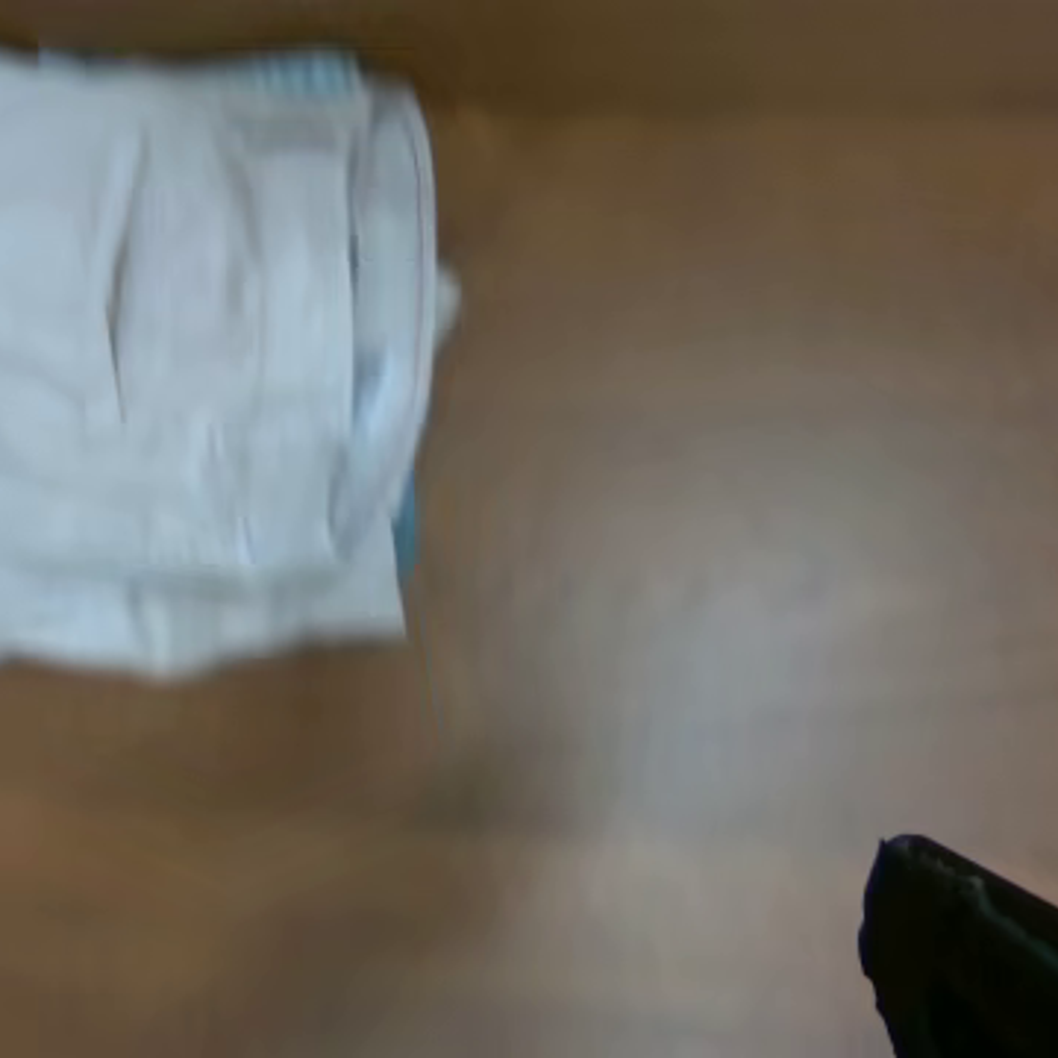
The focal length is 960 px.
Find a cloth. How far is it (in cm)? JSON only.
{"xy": [151, 312], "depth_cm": 41.2}
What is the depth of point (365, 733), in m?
0.455
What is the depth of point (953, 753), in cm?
42.6
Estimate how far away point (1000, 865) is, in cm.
41.5
